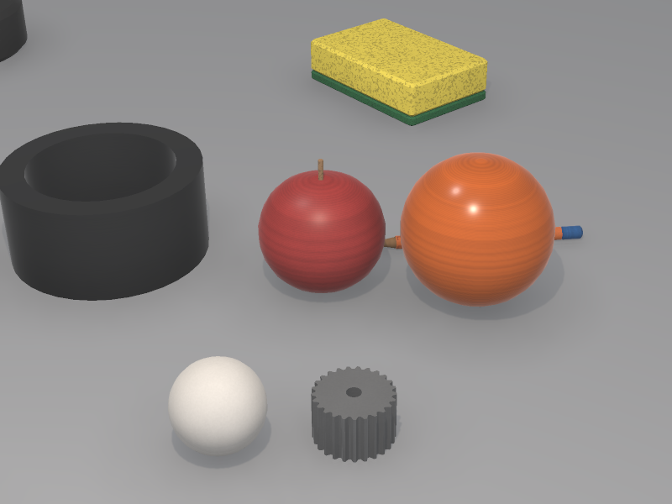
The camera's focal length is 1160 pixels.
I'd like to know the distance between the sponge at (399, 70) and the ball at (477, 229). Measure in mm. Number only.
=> 250
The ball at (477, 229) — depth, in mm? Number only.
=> 514
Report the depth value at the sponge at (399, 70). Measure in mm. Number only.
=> 740
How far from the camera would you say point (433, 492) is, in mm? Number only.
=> 451
